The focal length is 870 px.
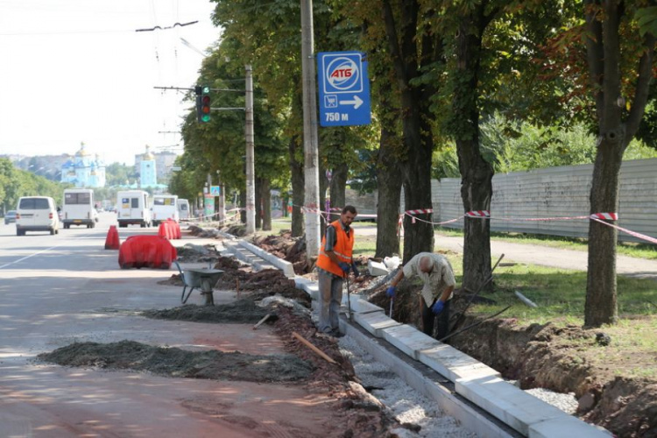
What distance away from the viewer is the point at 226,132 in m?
43.4

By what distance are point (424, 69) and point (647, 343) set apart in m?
7.89

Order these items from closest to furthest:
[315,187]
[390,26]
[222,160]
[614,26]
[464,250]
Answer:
[614,26]
[464,250]
[390,26]
[315,187]
[222,160]

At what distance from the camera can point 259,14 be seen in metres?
24.4

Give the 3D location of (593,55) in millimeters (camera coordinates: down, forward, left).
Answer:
(-1844, 9805, -2992)

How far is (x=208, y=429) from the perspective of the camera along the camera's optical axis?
259 inches

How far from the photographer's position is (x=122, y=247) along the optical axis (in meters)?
24.2

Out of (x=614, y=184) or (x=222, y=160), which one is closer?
(x=614, y=184)

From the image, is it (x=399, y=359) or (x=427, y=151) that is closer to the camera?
(x=399, y=359)

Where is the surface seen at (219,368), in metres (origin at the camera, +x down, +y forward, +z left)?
(1.55, 9.00, 1.13)

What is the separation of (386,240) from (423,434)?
517 inches

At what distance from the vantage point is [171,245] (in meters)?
25.4

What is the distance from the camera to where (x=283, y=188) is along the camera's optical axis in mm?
58062

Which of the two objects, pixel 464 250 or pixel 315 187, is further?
pixel 315 187

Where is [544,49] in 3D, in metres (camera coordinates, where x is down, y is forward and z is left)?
(-2.48, 12.71, -3.16)

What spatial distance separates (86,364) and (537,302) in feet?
20.4

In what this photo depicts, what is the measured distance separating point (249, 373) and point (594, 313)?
385cm

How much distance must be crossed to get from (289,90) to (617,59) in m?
20.7

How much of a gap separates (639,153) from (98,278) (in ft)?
89.5

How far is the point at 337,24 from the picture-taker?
2302cm

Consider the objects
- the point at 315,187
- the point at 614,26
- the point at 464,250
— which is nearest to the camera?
the point at 614,26

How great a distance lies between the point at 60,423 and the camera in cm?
658

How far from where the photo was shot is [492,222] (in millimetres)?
36688
